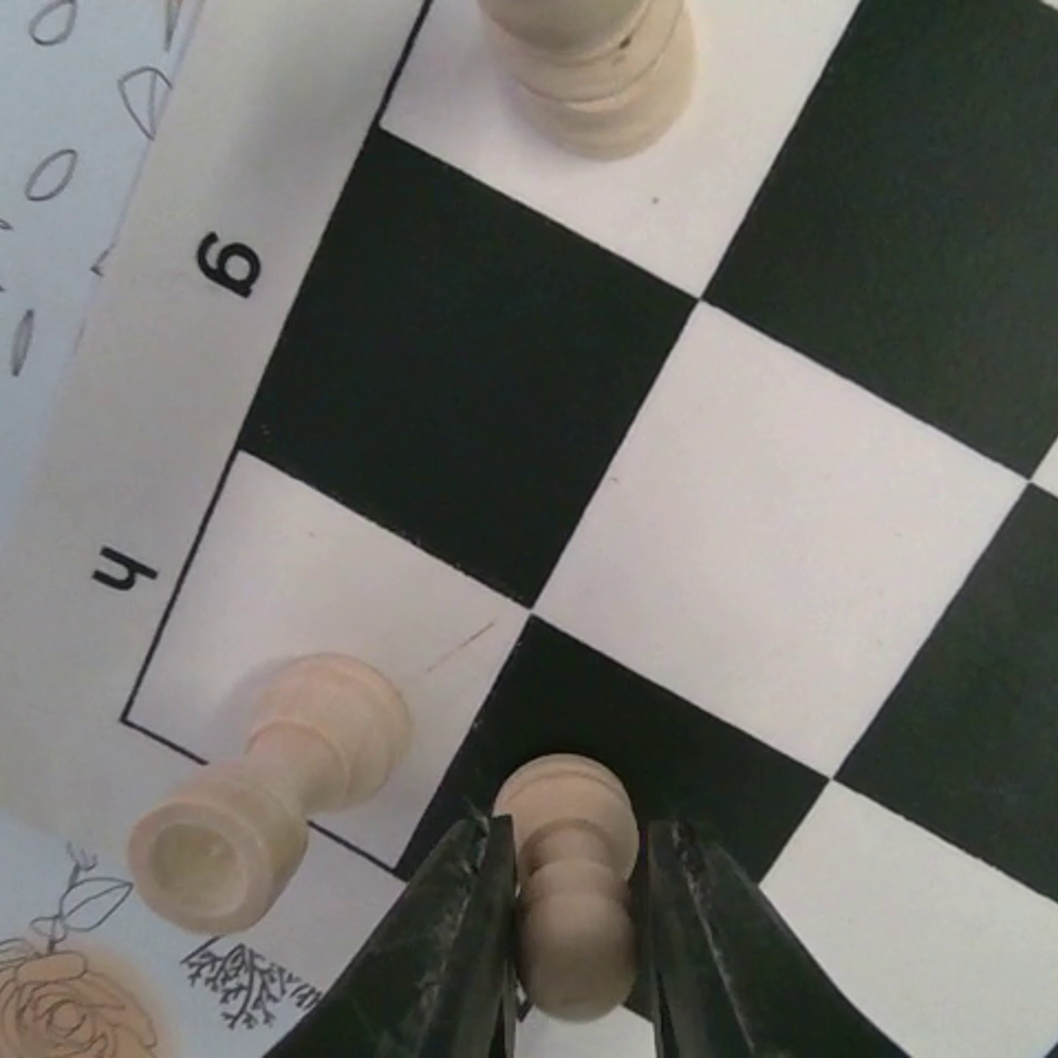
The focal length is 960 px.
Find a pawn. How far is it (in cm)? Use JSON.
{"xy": [223, 838], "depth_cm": 8.1}
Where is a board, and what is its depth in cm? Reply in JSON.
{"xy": [858, 461], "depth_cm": 9.6}
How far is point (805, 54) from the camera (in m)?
0.09
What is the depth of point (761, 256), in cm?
9.3
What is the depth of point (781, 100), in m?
0.09
